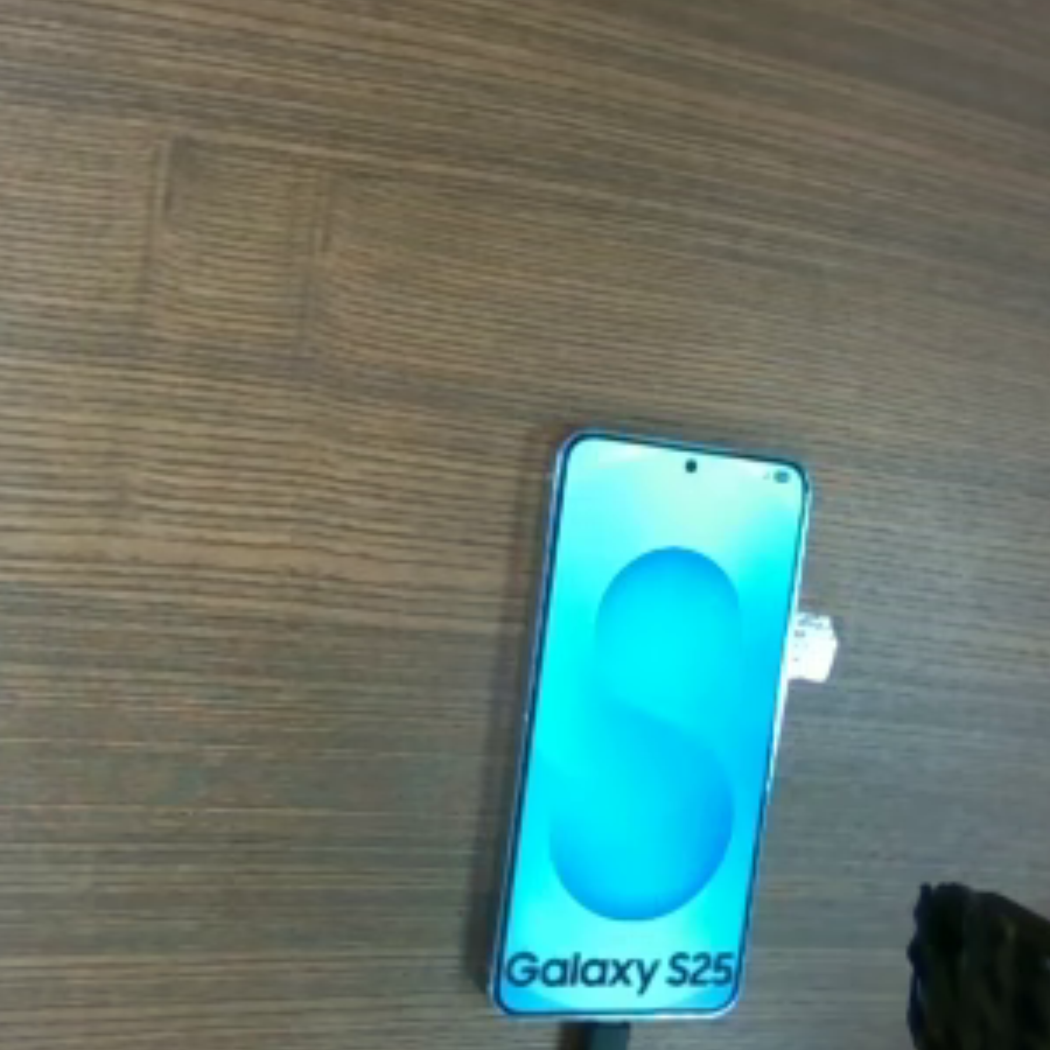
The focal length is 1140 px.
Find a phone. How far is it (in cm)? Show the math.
Location: (677, 519)
Edge pixels: (611, 1016), (687, 447)
Size in the image = √((687 − 611)² + (1016 − 447)²) = 574 px
Real size ≈ 14.4 cm
Depth = focal length × real size / size in the image = 1140 × 14.4 / 574 = 28.6 cm
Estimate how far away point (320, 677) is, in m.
0.267
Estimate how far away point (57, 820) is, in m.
0.253
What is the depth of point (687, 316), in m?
0.288
